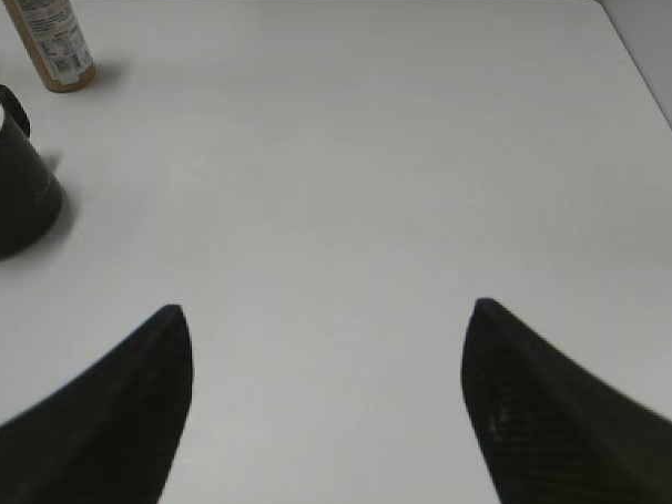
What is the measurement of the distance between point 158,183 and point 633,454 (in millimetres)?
424

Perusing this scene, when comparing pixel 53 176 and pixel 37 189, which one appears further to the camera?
pixel 53 176

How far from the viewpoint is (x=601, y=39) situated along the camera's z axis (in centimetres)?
55.4

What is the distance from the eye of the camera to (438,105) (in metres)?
0.496

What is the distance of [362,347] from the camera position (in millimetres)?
353

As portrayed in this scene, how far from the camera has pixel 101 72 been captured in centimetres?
53.3

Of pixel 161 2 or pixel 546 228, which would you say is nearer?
pixel 546 228

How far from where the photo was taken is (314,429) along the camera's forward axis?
323 mm

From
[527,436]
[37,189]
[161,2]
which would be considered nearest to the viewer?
[527,436]

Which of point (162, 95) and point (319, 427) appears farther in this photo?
point (162, 95)

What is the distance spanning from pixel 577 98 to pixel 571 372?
47.6cm

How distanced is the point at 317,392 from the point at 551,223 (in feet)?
0.715

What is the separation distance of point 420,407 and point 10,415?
244mm

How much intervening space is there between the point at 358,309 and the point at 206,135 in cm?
21.9

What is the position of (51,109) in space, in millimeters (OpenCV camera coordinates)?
(-262, -132, 501)

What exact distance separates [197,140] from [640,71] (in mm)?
425

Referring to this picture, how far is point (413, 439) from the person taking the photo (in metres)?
0.319

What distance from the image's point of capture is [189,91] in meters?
0.514

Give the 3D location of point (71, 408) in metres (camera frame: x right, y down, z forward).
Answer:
(-0.038, 0.022, 0.080)

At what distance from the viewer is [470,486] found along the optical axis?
0.995ft

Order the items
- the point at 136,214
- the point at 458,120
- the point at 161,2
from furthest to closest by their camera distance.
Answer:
the point at 161,2
the point at 458,120
the point at 136,214

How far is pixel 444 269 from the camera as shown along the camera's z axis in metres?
0.388

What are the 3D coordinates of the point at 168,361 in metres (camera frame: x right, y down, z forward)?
(-0.032, 0.021, 0.104)
